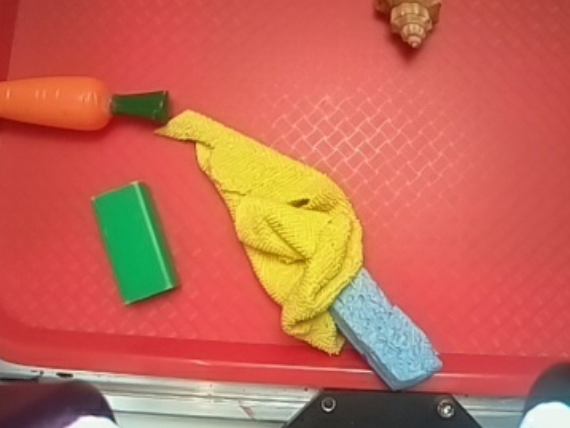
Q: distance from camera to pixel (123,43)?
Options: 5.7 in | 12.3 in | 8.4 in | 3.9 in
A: 12.3 in
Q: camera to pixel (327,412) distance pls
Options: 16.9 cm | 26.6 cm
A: 26.6 cm
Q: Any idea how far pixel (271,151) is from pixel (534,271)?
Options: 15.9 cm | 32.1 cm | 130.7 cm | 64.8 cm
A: 15.9 cm
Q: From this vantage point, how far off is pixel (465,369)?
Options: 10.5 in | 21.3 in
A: 10.5 in
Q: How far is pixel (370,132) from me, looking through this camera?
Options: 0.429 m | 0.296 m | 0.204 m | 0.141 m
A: 0.296 m
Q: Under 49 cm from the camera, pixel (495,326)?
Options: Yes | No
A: Yes
